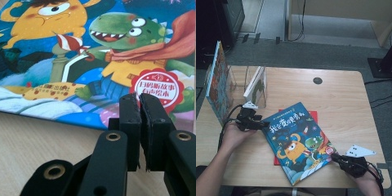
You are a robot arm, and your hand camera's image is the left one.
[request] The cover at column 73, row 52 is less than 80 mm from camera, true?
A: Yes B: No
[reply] B
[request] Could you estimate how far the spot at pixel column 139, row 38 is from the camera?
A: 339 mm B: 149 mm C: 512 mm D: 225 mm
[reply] B
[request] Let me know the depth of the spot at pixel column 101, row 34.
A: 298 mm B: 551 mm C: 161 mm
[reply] C
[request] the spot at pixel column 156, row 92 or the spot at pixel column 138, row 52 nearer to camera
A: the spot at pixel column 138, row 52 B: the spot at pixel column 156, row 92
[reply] B
